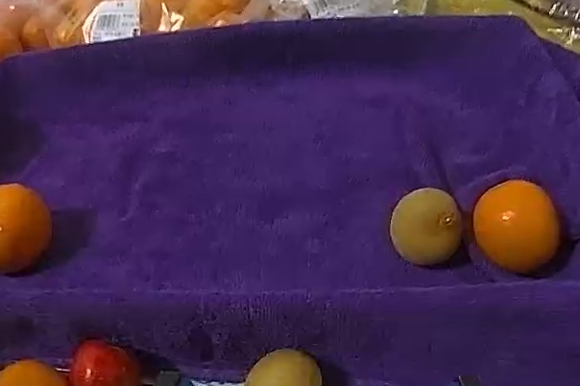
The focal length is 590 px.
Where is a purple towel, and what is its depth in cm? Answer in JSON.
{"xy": [258, 180], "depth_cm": 27.0}
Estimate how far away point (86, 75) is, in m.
0.34
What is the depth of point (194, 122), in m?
0.31
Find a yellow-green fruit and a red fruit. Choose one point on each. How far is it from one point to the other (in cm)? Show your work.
Yellow-green fruit: pixel (424, 225), depth ≈ 21.0 cm
Red fruit: pixel (105, 368), depth ≈ 17.8 cm
Gap in the image plane ≈ 11.6 cm
Depth gap = 21.0 - 17.8 = 3.2 cm
Straight-line distance = sqrt(gap in the image plane^2 + depth gap^2) = sqrt(11.6^2 + 3.2^2) = 12.0 cm
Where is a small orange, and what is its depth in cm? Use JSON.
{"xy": [516, 225], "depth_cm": 19.9}
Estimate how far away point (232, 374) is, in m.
0.19
